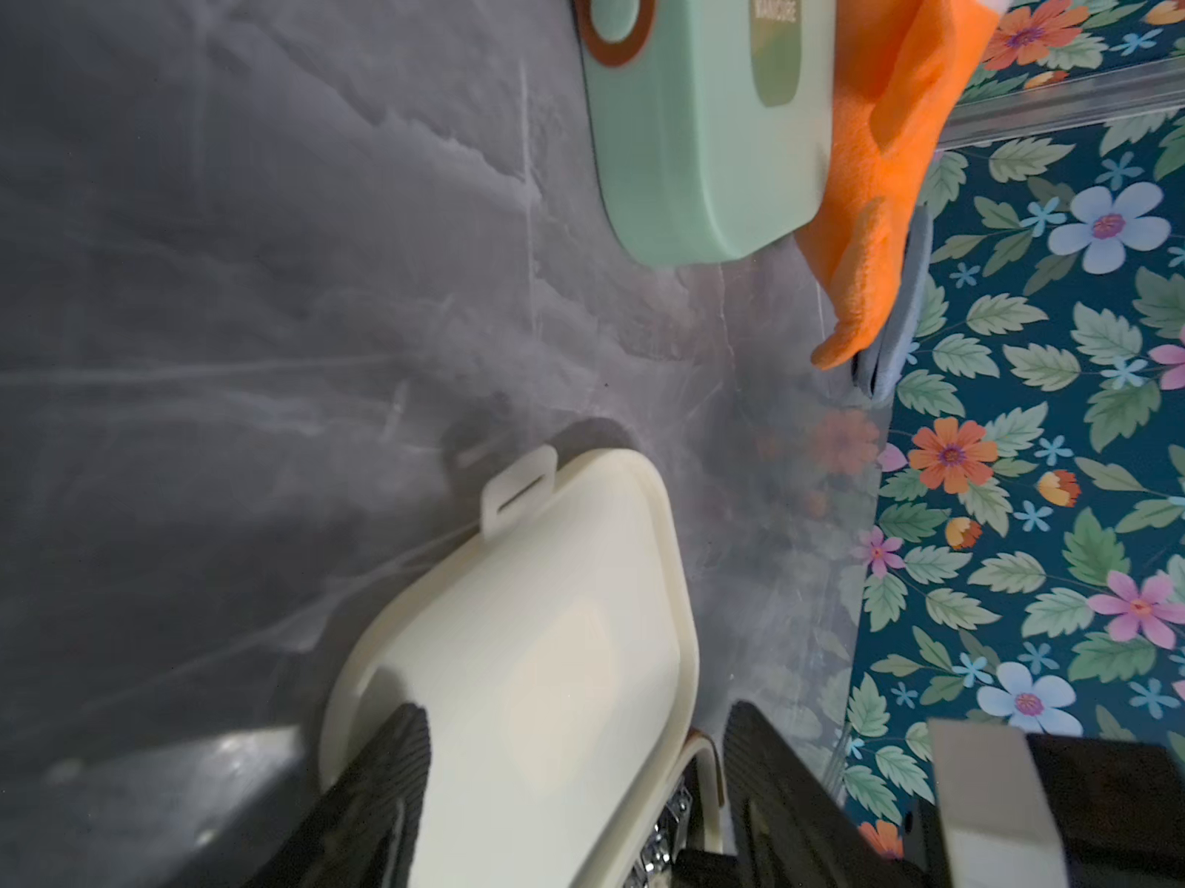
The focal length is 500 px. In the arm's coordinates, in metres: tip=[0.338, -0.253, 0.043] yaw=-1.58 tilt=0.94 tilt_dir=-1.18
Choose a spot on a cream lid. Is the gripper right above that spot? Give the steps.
Cream lid: at (537, 616)
Going straight down, the gripper lands at: (488, 671)
Error right in the picture ≈ 0.016 m
Error up in the picture ≈ 0.006 m
Picture right, in the arm's axes = (cos(yaw), sin(yaw)) = (cos(-1.58), sin(-1.58)) = (-0.009, -1.000)
Picture up, in the arm's axes = (-sin(yaw), cos(yaw)) = (1.000, -0.009)
Move = error right · picture right + error up · picture up = 0.016 · (-0.009, -1.000) + 0.006 · (1.000, -0.009) = (0.006, -0.016) m
Goal = tip + move = (0.338, -0.253) + (0.006, -0.016) = (0.344, -0.269) m
Distance to move = √(0.006² + (-0.016)²) = 0.017 m
Lined up (within 0.02 m)? 0.017 < 0.02, so yes
